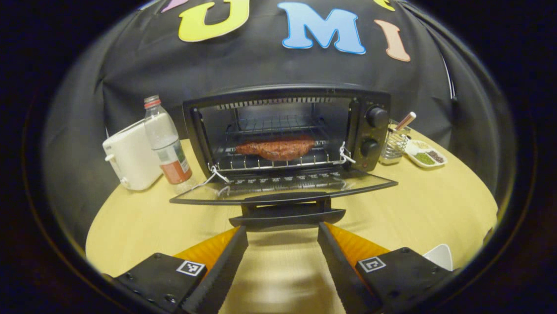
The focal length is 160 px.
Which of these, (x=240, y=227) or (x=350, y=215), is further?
(x=350, y=215)

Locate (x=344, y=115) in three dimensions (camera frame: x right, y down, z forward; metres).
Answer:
(0.124, -0.087, 0.267)

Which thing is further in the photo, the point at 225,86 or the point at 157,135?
the point at 225,86

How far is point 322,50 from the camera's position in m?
0.450

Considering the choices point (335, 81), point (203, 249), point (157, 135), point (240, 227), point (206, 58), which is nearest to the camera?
point (203, 249)

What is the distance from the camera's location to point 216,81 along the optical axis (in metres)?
0.483

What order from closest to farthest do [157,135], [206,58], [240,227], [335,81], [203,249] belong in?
[203,249] → [240,227] → [157,135] → [206,58] → [335,81]

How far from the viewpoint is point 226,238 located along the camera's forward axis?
0.370 ft

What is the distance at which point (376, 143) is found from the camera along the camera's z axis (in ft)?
0.853

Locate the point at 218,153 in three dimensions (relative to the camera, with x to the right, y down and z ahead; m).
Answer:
(-0.121, -0.007, 0.300)

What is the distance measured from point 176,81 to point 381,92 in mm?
652

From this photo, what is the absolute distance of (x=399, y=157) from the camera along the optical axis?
0.338m

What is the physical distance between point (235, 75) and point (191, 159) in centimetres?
36.5

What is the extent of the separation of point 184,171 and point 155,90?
48.5 cm

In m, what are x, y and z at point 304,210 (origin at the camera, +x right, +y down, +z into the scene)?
(0.025, 0.057, 0.140)

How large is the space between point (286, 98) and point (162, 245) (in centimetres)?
34.9

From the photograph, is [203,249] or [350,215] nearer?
[203,249]

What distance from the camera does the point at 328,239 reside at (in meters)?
0.106

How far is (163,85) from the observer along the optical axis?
442 mm

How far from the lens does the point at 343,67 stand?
49.0 centimetres

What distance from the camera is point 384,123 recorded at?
23.9cm

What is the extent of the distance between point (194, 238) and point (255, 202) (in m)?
0.163

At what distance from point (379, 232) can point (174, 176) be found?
40.5cm
